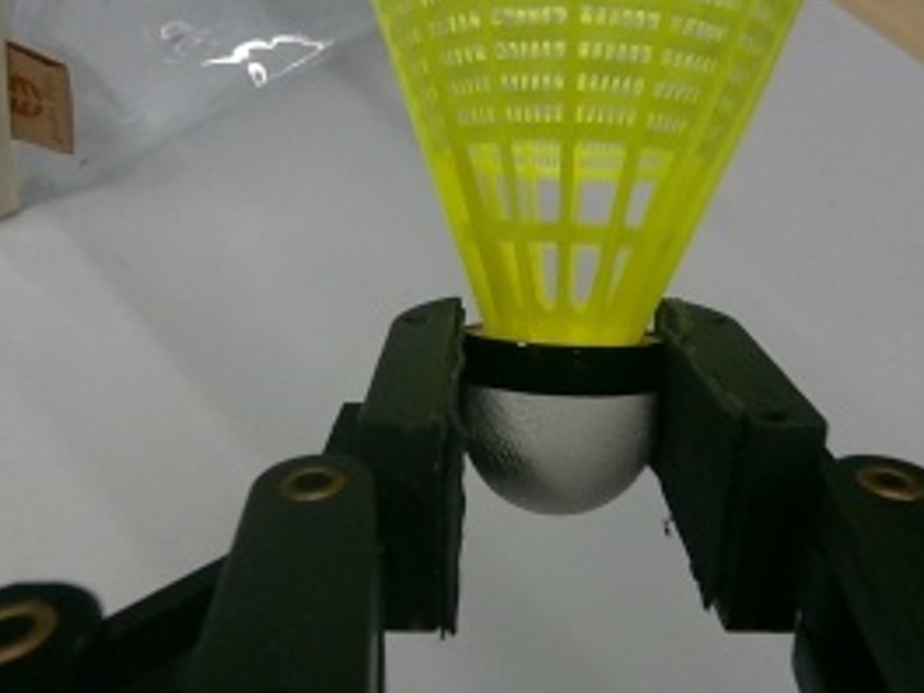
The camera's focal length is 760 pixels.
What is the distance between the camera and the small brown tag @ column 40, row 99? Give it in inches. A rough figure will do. 9 inches
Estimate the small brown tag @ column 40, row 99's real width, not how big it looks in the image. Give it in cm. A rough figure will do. 2 centimetres
